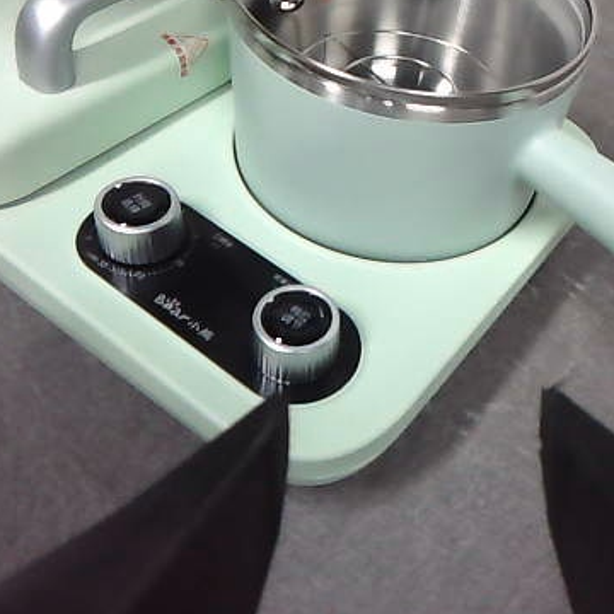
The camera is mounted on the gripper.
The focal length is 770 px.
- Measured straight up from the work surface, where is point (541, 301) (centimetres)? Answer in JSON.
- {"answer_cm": 0.0}
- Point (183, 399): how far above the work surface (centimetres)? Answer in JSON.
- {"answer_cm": 5.2}
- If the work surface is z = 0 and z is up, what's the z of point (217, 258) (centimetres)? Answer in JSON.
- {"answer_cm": 5.7}
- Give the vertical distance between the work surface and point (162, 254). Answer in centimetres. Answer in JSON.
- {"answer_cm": 6.1}
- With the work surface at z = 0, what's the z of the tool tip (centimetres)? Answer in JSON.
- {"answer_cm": 20.1}
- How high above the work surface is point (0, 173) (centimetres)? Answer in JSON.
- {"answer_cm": 7.3}
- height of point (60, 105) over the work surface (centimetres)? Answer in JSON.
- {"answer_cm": 8.7}
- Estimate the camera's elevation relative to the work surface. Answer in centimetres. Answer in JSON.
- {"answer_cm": 31.0}
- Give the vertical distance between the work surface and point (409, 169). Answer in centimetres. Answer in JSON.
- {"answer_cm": 11.0}
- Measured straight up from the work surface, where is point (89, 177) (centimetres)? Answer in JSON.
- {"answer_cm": 5.6}
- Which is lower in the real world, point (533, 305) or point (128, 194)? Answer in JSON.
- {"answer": "point (533, 305)"}
